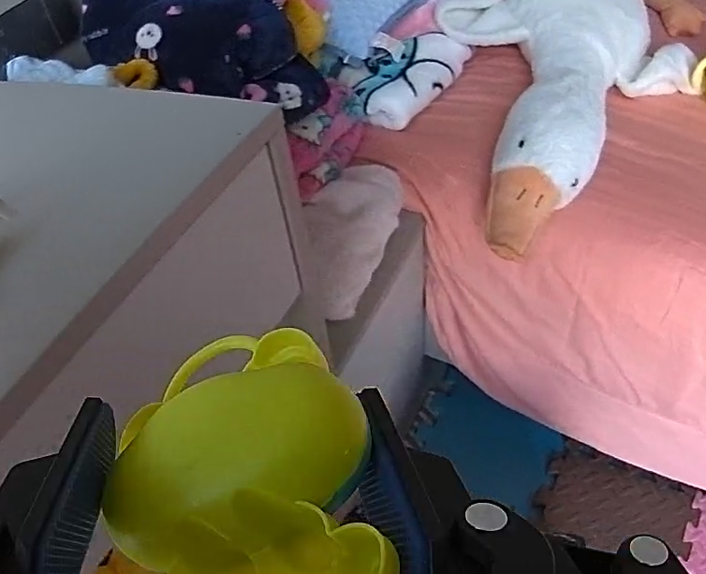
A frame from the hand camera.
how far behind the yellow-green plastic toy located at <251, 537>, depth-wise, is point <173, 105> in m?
0.305

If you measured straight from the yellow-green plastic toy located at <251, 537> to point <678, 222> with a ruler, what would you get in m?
0.721

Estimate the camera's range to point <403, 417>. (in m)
0.970

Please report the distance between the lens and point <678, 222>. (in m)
0.647

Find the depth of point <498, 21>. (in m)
0.864

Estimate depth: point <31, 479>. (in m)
0.081

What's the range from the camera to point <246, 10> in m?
0.571

